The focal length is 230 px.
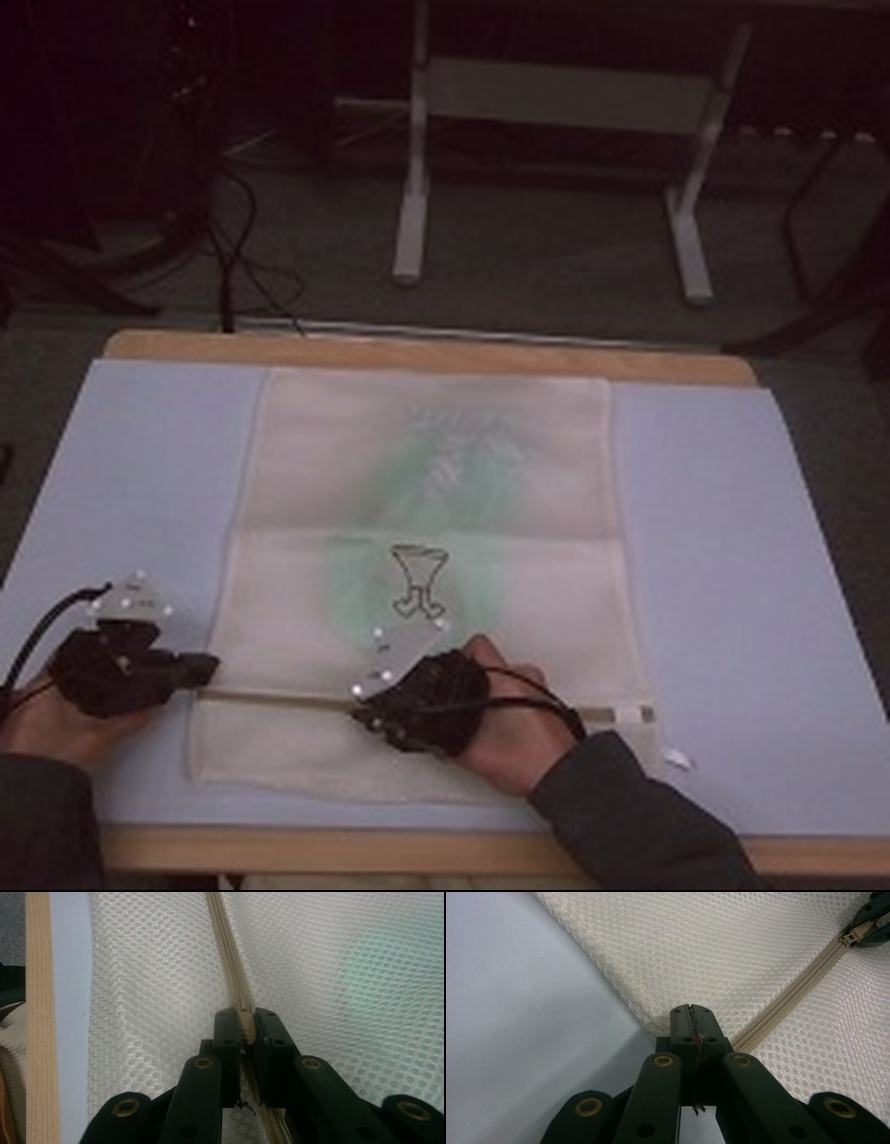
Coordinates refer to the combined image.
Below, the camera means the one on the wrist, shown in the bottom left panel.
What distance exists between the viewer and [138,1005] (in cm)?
11.6

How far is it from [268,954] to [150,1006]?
7.5 cm

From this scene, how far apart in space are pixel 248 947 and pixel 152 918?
59mm

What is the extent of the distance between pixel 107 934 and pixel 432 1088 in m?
0.171

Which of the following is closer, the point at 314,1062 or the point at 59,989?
the point at 314,1062

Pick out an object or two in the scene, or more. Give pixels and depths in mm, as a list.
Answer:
- slider (246,1009): 98 mm

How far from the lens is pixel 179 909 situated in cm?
13.6

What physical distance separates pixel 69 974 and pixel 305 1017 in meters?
0.135

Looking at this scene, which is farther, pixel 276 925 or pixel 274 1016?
pixel 276 925

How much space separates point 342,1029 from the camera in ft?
0.398

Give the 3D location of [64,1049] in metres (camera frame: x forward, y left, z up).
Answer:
(0.115, 0.080, -0.016)

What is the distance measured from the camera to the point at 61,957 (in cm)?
13.1

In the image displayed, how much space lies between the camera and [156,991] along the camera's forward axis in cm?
12.0

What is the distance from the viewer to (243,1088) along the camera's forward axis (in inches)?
3.44

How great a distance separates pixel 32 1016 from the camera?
0.136 meters

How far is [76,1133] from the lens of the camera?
0.108 meters

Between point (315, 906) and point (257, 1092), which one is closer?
point (257, 1092)

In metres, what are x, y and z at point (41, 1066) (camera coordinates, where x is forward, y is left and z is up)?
(0.126, 0.101, -0.027)
